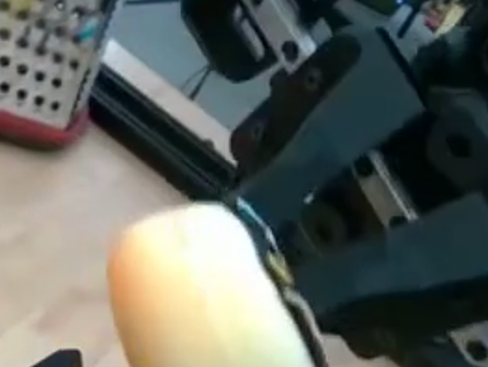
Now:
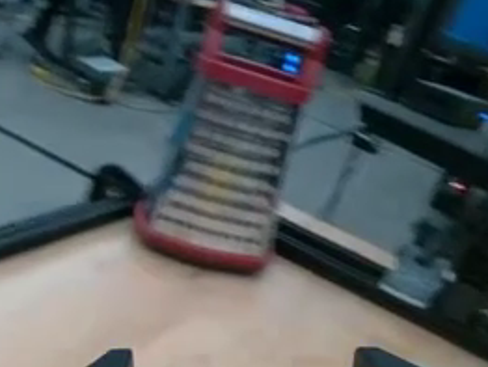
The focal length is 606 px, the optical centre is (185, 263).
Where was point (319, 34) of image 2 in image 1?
out of view
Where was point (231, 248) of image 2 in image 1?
[17, 109]
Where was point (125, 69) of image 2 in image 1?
out of view
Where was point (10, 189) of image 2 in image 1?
out of view
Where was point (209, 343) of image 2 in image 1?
out of view
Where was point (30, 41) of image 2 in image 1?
out of view
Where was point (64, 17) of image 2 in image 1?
out of view
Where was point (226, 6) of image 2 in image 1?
out of view
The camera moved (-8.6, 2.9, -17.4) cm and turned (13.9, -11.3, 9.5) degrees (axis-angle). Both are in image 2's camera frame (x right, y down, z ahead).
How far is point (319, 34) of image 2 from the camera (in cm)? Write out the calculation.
In image 1: out of view, so can't triangulate
Depth by eye ≈ 57.6 cm
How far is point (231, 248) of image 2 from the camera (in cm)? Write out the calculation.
In image 1: (17, 109)
Lens distortion: small
Without the rotation = (17, 109) rotated by (-13.9, 11.3, -9.5) degrees = (134, 280)
Parallax in x = 134 - 231 = -97 px
Pixels from centre = 134 - 185 = -51 px
Depth = (focal length · move right - pixels from centre · move ahead) / parallax = (606 · (-8.6) - (-51) · (-17.4)) / (-97) = (-5211.6 - 887.4) / (-97) = -6099 / (-97) = 62.9 cm
